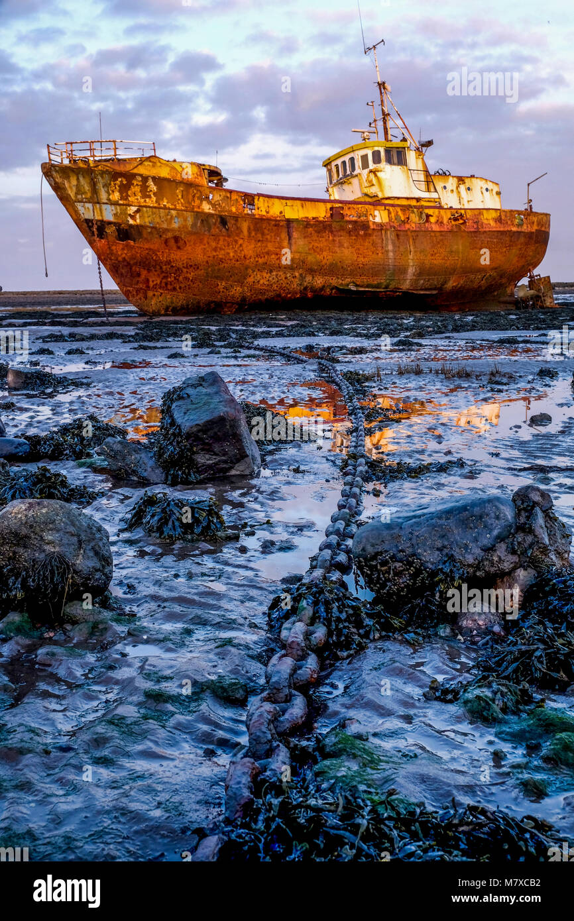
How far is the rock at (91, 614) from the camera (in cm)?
320.5
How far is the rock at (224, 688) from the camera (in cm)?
261.5
